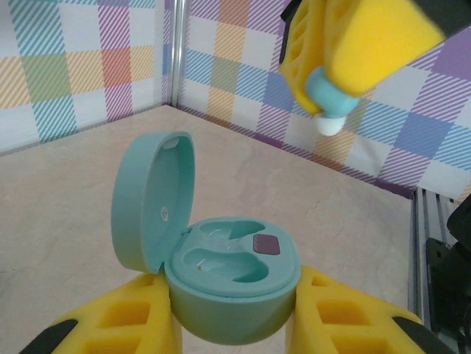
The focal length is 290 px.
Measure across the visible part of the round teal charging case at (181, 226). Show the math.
Real size ≈ 5.7 cm
Opposite edges: (120, 165), (281, 325)
Size in pixels = sqrt((281 - 120)^2 + (325 - 165)^2) = 227 px
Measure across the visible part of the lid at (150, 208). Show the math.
Real size ≈ 3.7 cm
Opposite edges: (141, 270), (162, 132)
Size in pixels = sqrt((162 - 141)^2 + (270 - 132)^2) = 140 px
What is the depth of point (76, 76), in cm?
62.2
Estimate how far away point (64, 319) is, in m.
0.061
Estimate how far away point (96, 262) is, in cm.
37.4
